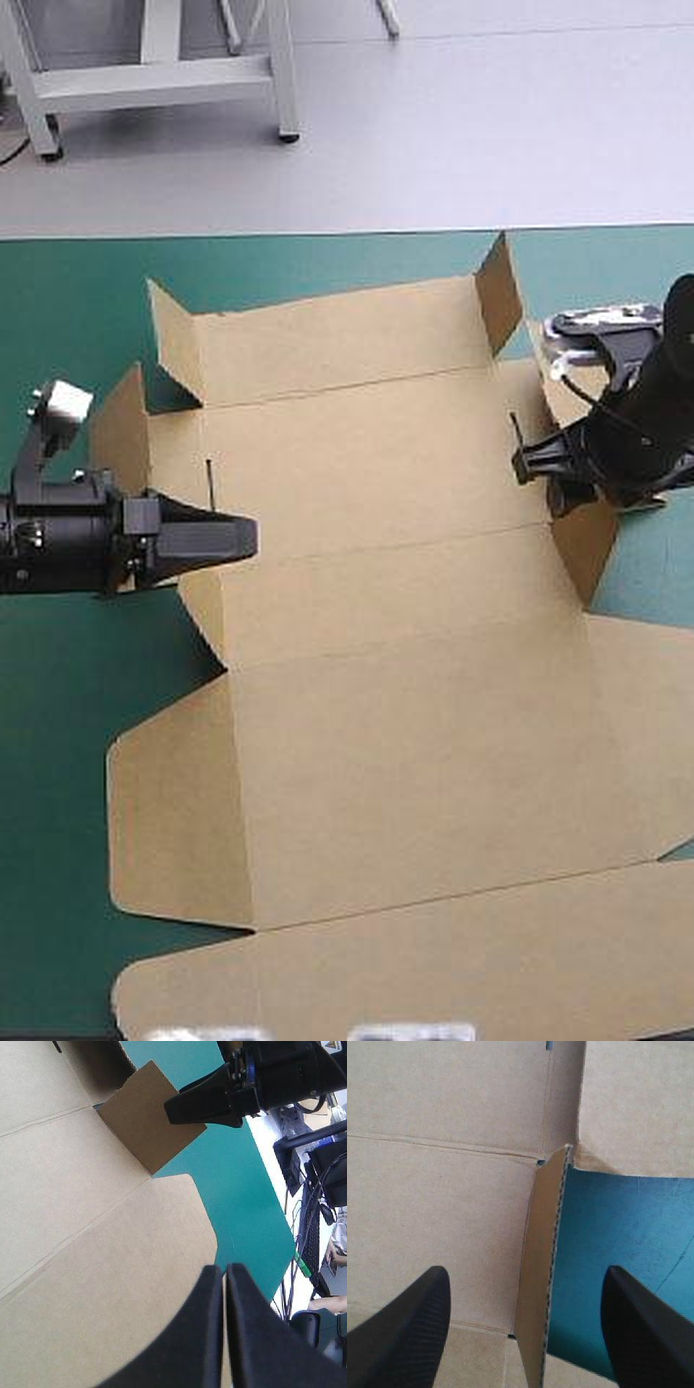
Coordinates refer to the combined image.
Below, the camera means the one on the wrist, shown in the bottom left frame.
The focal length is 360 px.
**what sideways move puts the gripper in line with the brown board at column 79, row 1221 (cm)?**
Maybe 13.0 cm left.

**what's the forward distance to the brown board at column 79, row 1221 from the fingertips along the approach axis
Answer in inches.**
8.0 in from the fingertips.

